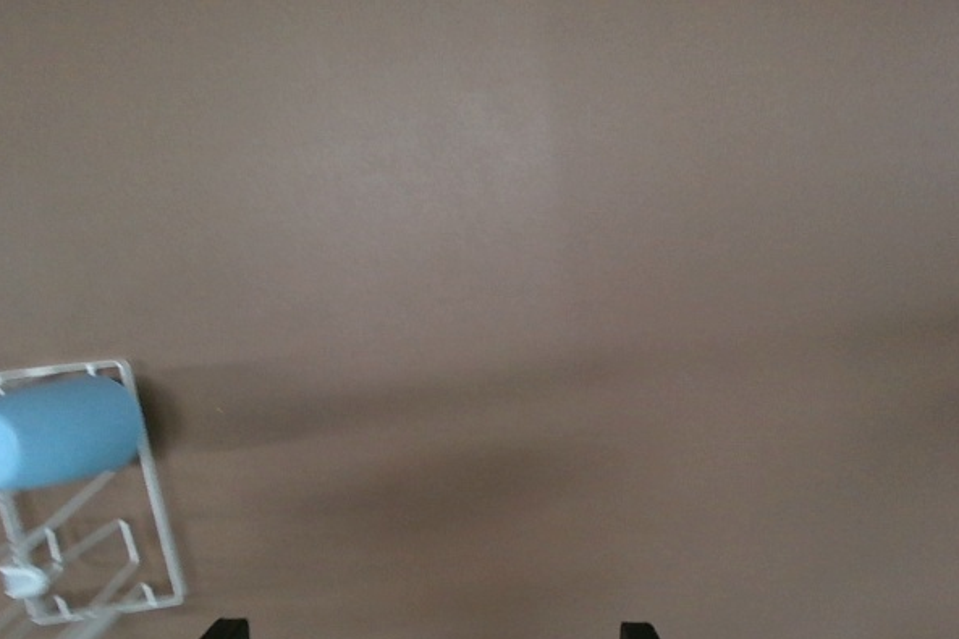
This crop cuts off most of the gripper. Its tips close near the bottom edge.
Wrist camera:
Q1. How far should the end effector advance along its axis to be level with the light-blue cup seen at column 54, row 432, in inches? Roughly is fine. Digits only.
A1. 10

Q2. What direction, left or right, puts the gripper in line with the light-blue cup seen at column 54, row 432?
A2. left

